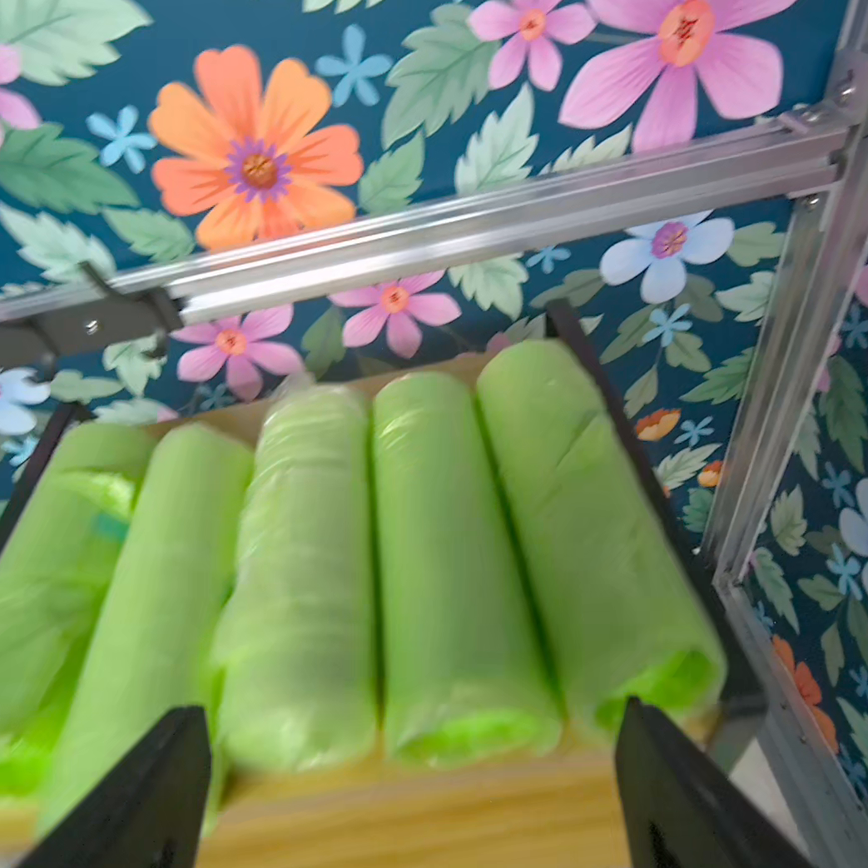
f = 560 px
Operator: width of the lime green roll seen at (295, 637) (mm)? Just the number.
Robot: 47
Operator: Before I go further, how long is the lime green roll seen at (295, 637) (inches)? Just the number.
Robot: 5.2
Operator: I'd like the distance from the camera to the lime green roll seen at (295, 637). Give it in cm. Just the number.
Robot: 17.3
